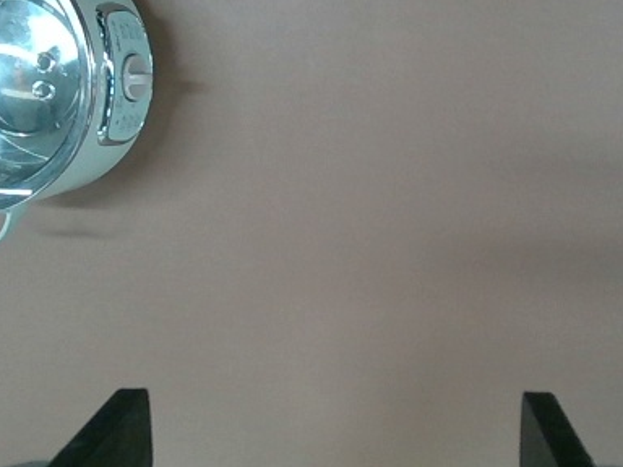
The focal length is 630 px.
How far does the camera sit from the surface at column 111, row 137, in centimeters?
56 cm
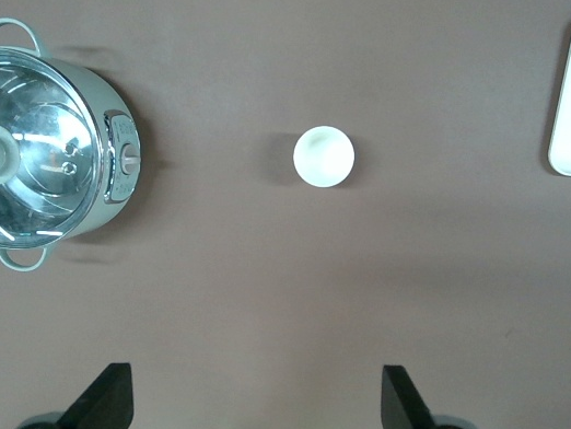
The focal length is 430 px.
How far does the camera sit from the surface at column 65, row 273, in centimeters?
68 cm
